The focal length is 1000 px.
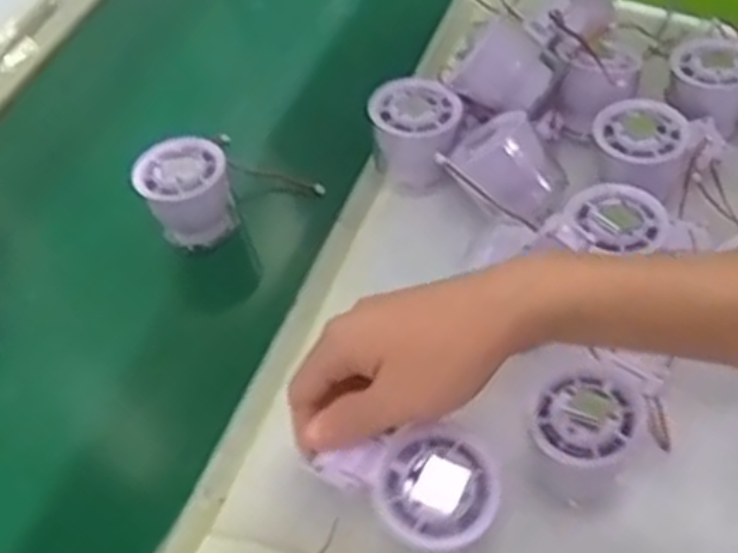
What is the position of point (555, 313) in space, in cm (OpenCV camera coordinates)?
(7.8, 1.5, 41.5)

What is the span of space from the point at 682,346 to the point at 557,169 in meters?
0.244

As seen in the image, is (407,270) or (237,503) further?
(407,270)

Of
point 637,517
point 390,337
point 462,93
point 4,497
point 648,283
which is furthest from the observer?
point 462,93

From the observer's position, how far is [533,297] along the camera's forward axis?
41.5 centimetres

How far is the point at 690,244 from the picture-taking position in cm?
56.9

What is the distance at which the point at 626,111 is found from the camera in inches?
24.30

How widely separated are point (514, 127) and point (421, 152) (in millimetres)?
61

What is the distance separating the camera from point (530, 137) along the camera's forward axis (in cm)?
61.4

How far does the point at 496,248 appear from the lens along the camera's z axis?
56.7 cm

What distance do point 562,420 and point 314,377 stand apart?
0.122 m

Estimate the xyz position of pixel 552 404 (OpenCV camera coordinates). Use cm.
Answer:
(9.1, 6.3, 48.8)

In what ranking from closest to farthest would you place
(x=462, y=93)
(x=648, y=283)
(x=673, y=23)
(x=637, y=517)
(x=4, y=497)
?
(x=648, y=283)
(x=637, y=517)
(x=4, y=497)
(x=462, y=93)
(x=673, y=23)

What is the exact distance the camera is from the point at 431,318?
43.9 cm

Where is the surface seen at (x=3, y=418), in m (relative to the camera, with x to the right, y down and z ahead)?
(-0.215, 0.084, 0.610)

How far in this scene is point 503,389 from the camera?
1.758ft

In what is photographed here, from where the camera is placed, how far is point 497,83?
641 mm

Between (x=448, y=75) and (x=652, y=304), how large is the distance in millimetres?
306

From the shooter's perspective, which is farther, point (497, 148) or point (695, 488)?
point (497, 148)

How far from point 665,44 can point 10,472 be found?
53.0 centimetres

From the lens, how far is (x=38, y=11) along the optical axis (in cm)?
86.5

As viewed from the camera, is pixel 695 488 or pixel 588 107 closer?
pixel 695 488

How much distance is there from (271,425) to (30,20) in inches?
19.61
